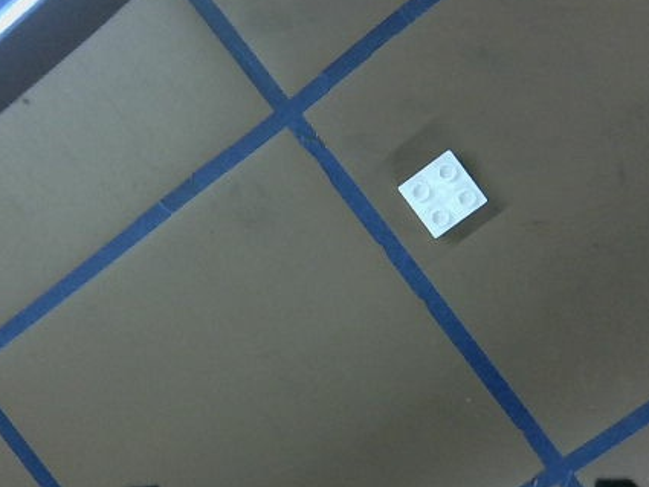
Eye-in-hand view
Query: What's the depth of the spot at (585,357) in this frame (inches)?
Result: 14.4 inches
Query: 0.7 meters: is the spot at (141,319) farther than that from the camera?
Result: no
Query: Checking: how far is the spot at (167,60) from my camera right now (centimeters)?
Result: 37.4 centimeters
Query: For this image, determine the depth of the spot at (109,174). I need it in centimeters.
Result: 38.4 centimeters
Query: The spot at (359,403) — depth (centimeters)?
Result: 38.2 centimeters
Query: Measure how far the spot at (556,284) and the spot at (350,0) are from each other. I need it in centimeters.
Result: 17.9 centimeters
